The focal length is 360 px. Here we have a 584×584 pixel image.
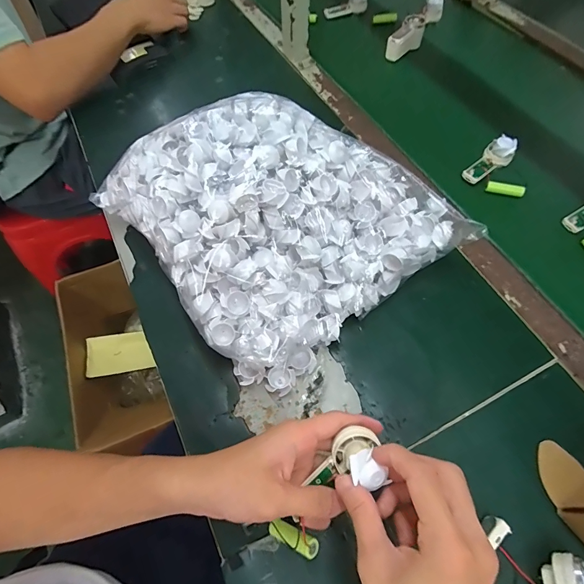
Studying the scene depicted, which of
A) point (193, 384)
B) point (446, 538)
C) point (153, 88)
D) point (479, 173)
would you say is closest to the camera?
point (446, 538)

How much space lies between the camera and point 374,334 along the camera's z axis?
0.407 metres

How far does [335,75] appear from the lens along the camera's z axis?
0.813m

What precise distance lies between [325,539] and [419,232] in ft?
1.061

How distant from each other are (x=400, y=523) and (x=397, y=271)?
241 millimetres

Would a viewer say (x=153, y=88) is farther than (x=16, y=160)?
No

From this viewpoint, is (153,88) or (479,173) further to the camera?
(153,88)

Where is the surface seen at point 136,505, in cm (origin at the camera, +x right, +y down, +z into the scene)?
(-12.3, 16.9, 28.2)

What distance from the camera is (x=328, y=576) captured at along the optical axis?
312mm

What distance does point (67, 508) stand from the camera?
29.9 centimetres

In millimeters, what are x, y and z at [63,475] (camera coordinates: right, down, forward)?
(-195, 157, 304)

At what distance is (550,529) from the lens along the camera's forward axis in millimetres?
319

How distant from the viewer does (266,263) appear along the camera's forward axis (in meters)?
0.376

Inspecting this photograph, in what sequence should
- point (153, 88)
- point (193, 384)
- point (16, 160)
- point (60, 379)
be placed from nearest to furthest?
point (193, 384), point (153, 88), point (16, 160), point (60, 379)

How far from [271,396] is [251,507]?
14.1 cm

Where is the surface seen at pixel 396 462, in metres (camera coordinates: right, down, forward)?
(0.068, 0.111, 0.230)

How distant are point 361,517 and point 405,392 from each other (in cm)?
16.3

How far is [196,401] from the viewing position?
39.1 cm

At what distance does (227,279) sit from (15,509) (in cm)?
26.8

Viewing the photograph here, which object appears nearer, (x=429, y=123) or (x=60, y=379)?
(x=429, y=123)

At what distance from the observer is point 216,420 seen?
37.4 centimetres

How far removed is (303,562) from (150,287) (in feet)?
1.097

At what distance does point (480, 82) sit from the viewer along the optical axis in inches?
34.51
